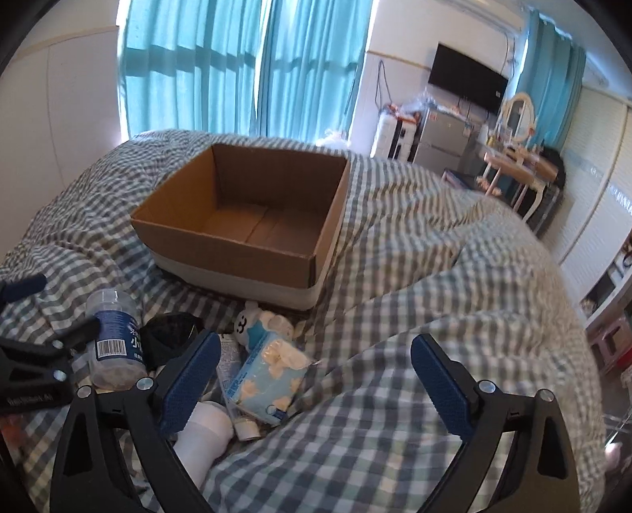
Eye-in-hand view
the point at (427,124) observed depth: 1.54m
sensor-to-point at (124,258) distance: 0.27m
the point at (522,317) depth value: 0.21m
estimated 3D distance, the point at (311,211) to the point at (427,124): 1.71m
